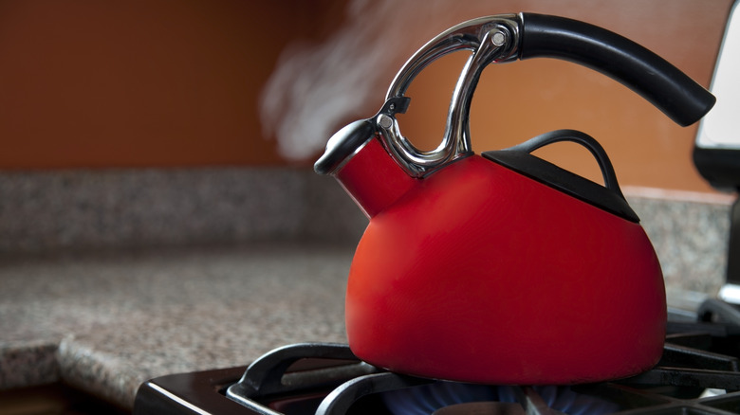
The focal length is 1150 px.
The breadth of the black handle grip at x=618, y=63 is about 1.0 in.
Measured across, the red kettle at x=503, y=229 comes to 8.6 in.
A gripper closing on the kettle spout at x=364, y=167 needs an opening of about 1.4 in.
